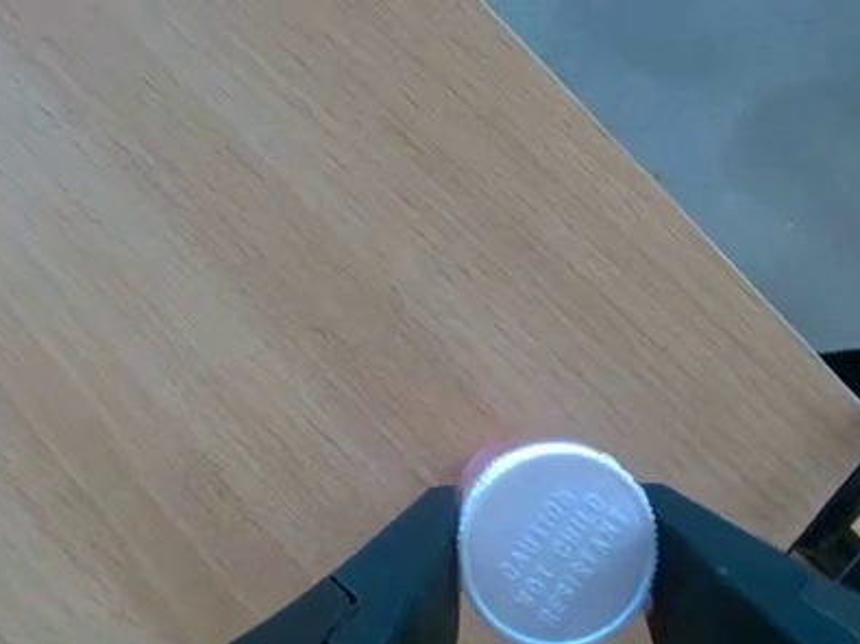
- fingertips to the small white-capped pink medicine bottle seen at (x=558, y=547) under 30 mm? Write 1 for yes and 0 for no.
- 1
